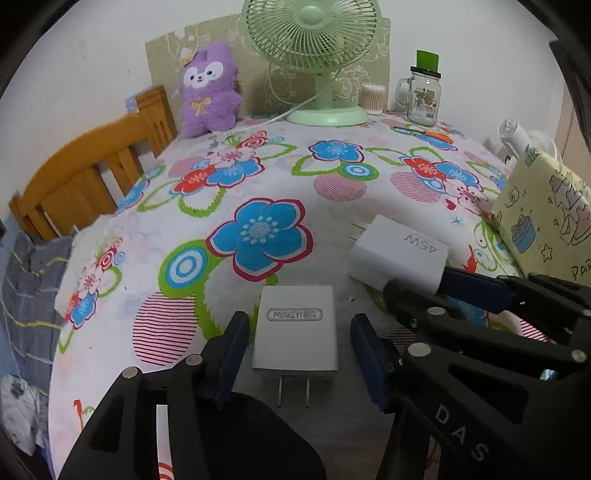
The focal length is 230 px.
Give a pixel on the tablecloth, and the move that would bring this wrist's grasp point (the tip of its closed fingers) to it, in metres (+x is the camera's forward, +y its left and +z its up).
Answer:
[166,258], offset (0.039, 0.111, 0.034)

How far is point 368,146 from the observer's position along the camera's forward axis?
290 mm

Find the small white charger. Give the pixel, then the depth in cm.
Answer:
(295,332), 9.9 cm

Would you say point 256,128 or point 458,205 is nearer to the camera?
point 458,205

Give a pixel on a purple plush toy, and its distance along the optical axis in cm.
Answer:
[208,88], 32.7 cm

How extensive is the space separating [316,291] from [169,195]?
228 mm

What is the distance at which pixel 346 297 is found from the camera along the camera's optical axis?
137mm

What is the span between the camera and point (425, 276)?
0.338 feet

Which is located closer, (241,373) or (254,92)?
(241,373)

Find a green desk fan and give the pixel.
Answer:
(314, 55)

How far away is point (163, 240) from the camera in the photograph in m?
0.185

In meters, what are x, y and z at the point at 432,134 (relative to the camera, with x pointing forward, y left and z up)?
(0.351, -0.272, 0.250)

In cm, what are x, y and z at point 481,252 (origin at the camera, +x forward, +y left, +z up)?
(15.1, -16.1, 0.5)

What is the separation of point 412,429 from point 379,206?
0.185 metres

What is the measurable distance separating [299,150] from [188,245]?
0.198 metres

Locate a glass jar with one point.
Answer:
(423, 96)

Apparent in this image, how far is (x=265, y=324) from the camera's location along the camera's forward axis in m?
0.103

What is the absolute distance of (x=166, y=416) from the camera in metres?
0.090

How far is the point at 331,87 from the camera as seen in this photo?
1.158 feet

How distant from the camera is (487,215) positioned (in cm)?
18.3

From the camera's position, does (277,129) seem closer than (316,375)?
No

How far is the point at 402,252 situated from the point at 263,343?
0.281 feet
